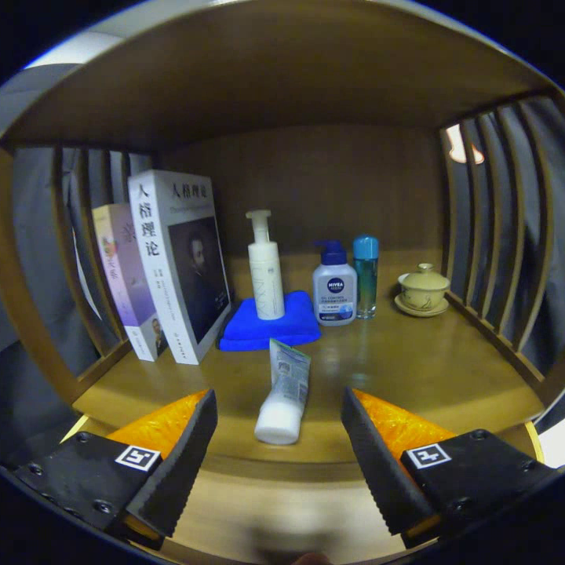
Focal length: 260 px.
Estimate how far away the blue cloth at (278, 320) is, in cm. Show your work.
Real size ≈ 12.4 cm
Edges: (224, 330), (313, 315)
Size in the image = √((313 - 224)² + (330 - 315)²) = 90 px
Distance from the camera = focal length · real size / size in the image = 260 · 12.4 / 90 = 35.8 cm
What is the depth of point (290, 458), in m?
0.17
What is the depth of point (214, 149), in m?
0.39
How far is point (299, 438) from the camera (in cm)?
18.6
